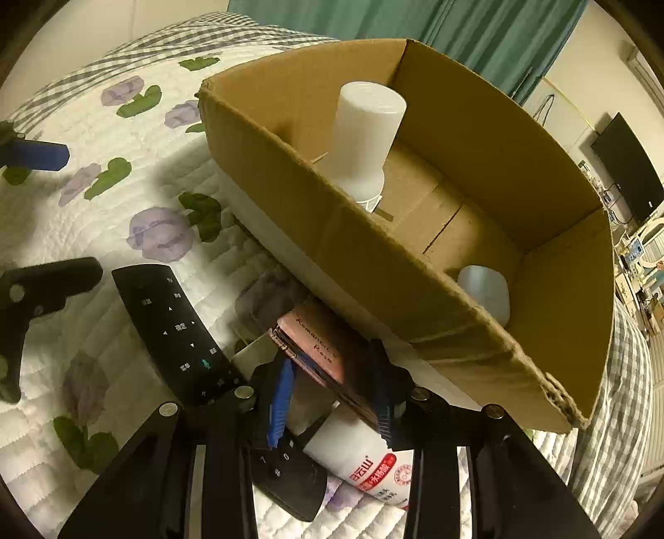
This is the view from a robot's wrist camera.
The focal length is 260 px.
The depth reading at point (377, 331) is 10.4 centimeters.
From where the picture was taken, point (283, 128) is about 13.8 centimeters away.
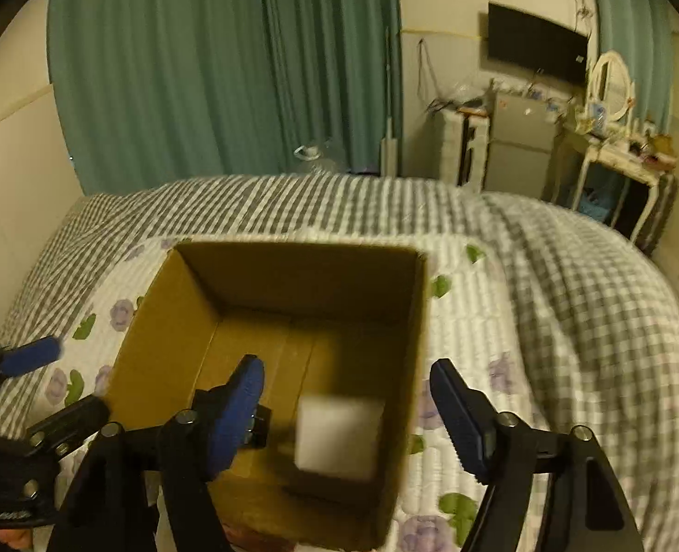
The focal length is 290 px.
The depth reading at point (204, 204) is 46.1 centimeters.
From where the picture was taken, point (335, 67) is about 161.5 centimeters away.
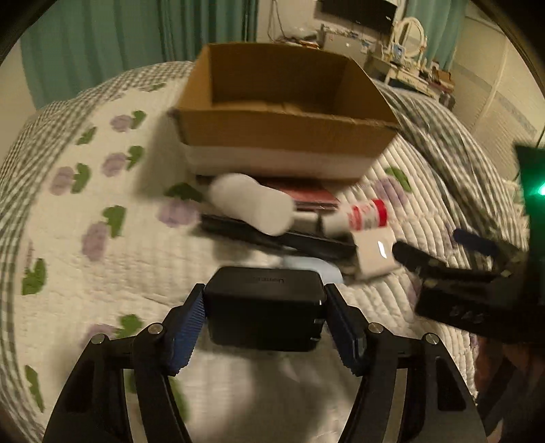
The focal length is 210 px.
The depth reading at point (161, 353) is 6.1 centimeters.
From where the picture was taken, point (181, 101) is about 14.9 centimeters away.
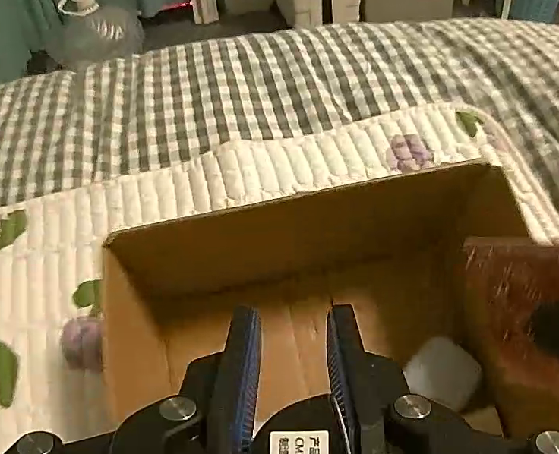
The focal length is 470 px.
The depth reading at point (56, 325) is 31.0 centimeters.
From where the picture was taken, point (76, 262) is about 33.8 centimeters away.
